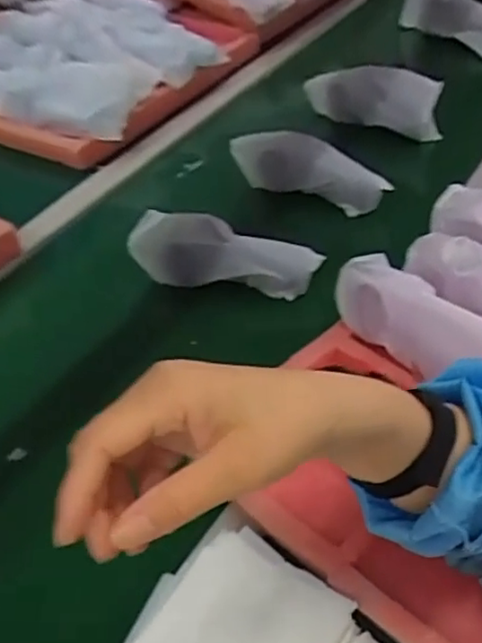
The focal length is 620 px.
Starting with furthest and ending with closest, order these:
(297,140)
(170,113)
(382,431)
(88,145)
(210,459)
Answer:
(170,113)
(88,145)
(297,140)
(382,431)
(210,459)

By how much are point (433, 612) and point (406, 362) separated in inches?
8.78

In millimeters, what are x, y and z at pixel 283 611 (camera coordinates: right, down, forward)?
(28, 199, 397)

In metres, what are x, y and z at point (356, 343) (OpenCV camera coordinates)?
(0.108, 0.022, 0.570)

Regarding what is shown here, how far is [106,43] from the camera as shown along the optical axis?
38.29 inches

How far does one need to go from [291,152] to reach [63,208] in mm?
295

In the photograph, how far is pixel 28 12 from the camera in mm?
1103

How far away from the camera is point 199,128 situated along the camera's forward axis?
38.89 inches

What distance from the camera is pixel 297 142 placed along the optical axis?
2.668ft

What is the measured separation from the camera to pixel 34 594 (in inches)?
17.79

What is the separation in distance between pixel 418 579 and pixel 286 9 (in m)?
0.991

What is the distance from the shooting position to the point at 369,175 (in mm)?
759

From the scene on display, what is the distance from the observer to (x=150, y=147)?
93.8 centimetres

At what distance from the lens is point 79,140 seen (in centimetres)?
90.7

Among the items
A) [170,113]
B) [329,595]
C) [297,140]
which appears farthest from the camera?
[170,113]

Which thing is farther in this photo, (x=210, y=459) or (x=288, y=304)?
(x=288, y=304)

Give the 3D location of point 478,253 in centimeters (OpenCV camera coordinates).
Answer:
(22.6, -6.3, 58.4)

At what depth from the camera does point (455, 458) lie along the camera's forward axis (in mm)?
331

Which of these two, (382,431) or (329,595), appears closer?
(382,431)

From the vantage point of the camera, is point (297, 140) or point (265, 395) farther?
point (297, 140)

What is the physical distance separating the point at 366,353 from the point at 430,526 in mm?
249

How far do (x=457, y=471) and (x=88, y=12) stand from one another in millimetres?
976

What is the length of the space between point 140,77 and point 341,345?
56.6 cm
